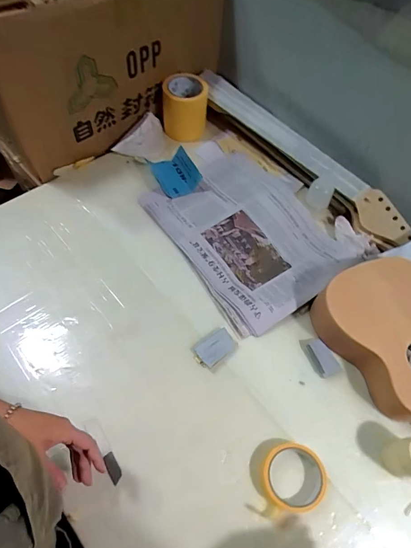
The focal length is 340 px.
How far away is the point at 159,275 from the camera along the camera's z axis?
67.0 cm

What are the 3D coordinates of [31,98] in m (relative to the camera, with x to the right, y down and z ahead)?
(-0.323, -0.314, 0.674)

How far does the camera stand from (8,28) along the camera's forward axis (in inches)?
23.07

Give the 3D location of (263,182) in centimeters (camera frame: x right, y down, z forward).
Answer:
(13.2, -20.2, 83.6)

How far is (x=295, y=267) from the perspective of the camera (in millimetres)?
692

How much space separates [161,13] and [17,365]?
0.81 metres

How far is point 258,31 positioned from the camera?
3.579 ft

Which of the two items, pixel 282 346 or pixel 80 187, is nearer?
pixel 282 346

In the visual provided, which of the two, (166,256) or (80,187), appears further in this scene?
(80,187)

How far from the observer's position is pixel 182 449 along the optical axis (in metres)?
0.51

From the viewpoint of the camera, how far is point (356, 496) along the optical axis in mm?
490

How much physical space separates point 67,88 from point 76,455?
664 mm

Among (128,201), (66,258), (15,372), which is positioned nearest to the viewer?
(15,372)

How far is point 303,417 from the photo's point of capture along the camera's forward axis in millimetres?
545

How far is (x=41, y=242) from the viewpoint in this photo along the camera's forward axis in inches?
27.25

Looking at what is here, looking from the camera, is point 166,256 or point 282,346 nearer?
point 282,346

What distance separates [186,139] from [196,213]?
0.895 feet

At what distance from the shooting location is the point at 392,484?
501mm

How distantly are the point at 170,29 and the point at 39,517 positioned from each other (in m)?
1.02

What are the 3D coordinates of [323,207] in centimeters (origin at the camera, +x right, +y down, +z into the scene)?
(25.1, -13.3, 77.5)

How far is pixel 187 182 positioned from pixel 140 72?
0.26 meters

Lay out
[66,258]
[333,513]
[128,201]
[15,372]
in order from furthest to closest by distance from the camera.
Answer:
[128,201] → [66,258] → [15,372] → [333,513]

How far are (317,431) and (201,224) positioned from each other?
1.481ft
